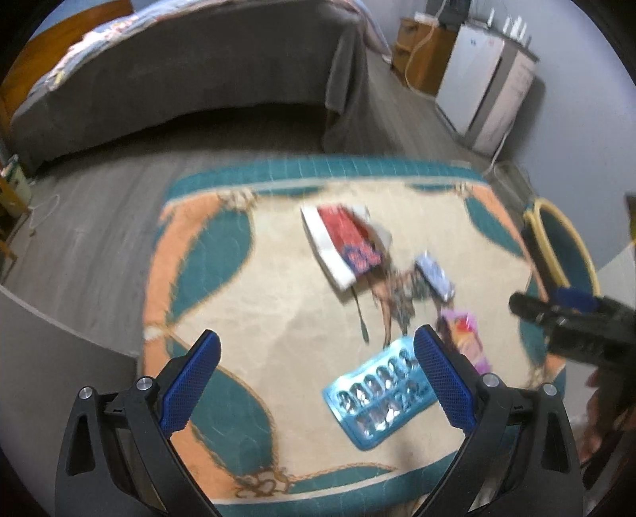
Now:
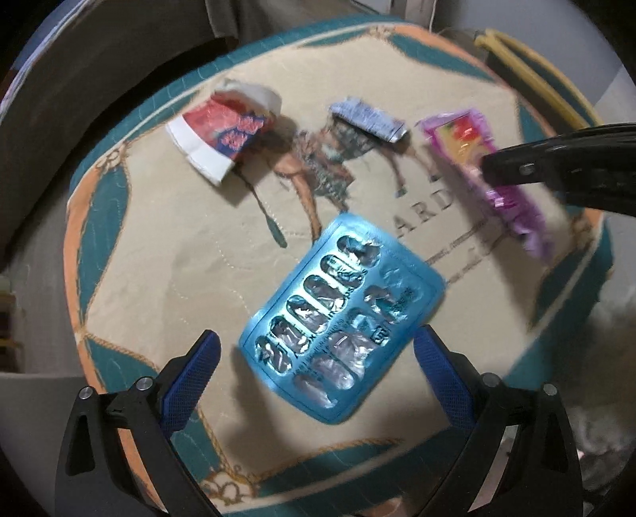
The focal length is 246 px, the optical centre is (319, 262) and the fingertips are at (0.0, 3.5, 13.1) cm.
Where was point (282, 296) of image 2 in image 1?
[362, 372]
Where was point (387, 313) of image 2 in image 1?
[413, 396]
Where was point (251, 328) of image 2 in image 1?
[336, 385]
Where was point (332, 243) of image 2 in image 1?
[396, 351]
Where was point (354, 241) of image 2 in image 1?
[408, 354]
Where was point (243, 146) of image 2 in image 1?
[364, 271]
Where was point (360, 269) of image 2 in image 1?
[407, 369]
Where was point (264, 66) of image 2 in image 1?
[379, 192]
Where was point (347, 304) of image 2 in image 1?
[396, 386]
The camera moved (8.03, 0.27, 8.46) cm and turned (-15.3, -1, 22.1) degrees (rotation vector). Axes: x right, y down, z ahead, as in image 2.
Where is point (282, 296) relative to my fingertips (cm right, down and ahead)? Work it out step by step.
Same point in image 1: (362, 372)
Lens distortion: too large to triangulate
Depth ≈ 12.1 cm
Right of the camera = (x − centre x) × depth ÷ focal length = (282 − 319) × 12.1 ÷ 246 = -1.8 cm
Down from the camera = (y − centre y) × depth ÷ focal length = (296 − 262) × 12.1 ÷ 246 = 1.7 cm
From the fingertips = (right, down, depth) − fingertips = (-1.8, 1.7, 12.1) − (0.0, 3.5, 13.1) = (-1.8, -1.8, -1.0) cm
Between the fingers? no
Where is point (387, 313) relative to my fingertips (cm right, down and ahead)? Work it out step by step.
Same point in image 1: (413, 396)
Lens distortion: too large to triangulate
Depth ≈ 11.1 cm
Right of the camera ≈ 3.2 cm
Down from the camera ≈ 2.4 cm
From the fingertips = (right, down, depth) − fingertips = (3.2, 2.4, 11.1) − (0.0, 3.5, 13.1) = (3.2, -1.1, -2.0) cm
Between the fingers? maybe
